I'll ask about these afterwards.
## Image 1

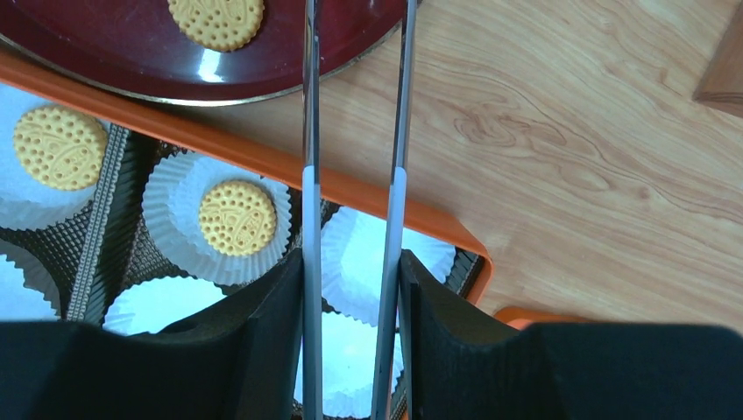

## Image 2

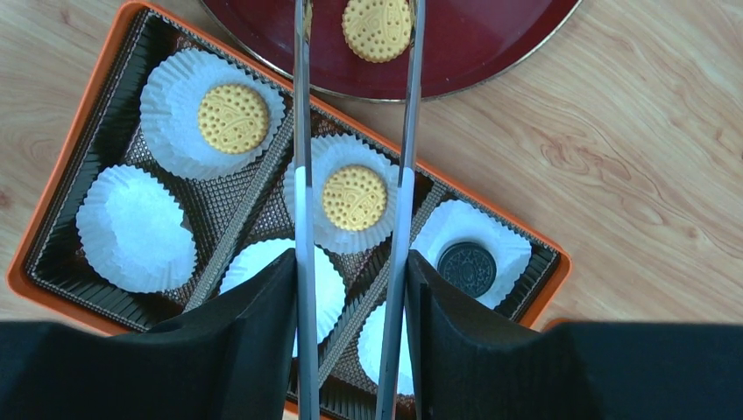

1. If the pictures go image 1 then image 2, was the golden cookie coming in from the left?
Yes
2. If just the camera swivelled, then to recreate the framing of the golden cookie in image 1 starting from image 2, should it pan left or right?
Right
